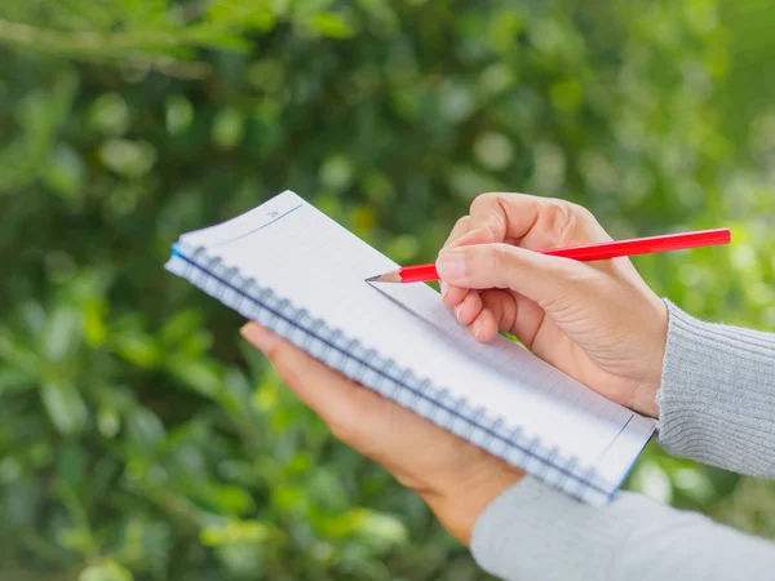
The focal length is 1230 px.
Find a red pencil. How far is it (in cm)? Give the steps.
Pixel: (588, 252)
Edge pixels: (368, 280), (730, 234)
Apparent size = √((730 − 368)² + (280 − 234)²) = 365 px
True size ≈ 16.3 cm
Distance = focal length × true size / apparent size = 1230 × 16.3 / 365 = 54.9 cm
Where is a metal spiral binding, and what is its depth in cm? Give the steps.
Pixel: (385, 376)
Edge pixels: (176, 256), (610, 496)
Apparent size = √((610 − 176)² + (496 − 256)²) = 496 px
True size ≈ 20.3 cm
Distance = focal length × true size / apparent size = 1230 × 20.3 / 496 = 50.3 cm
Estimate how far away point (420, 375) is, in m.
0.501
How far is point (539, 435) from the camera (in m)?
0.494
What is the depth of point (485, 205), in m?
0.607
